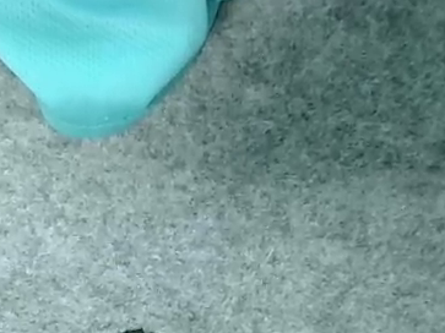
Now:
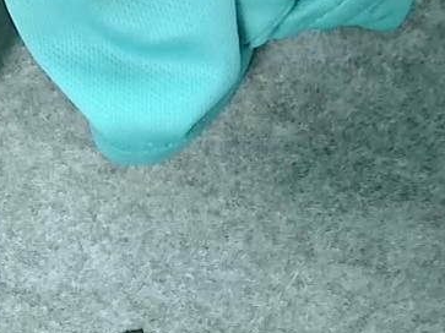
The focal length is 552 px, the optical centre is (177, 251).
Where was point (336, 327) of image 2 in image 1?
[314, 304]
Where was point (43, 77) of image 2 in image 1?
out of view
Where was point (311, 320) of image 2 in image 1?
[288, 298]
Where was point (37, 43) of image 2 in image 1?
out of view
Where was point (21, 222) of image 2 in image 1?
out of view
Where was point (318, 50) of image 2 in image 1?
[294, 0]
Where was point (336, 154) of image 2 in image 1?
[314, 120]
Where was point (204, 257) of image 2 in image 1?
[171, 237]
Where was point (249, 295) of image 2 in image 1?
[221, 275]
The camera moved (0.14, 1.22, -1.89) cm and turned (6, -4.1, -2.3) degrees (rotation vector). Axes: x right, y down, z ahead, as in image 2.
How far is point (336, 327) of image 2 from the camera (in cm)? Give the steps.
In image 1: (314, 304)
Lens distortion: small
Corrected for the turn = (314, 304) rotated by (-6, 4.1, 2.3) degrees = (356, 371)
Disparity in y = 371 - 327 = 44 px
Pixels from centre = 371 - 251 = 120 px
Depth = (focal length * move down - pixels from centre * move ahead) / disparity = (552 * 1.22 - 120 * (-1.89)) / 44 = (673.44 - (-226.8)) / 44 = 900.24 / 44 = 20.5 cm
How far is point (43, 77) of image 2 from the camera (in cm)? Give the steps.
In image 1: out of view, so can't triangulate
Depth by eye ≈ 18.6 cm
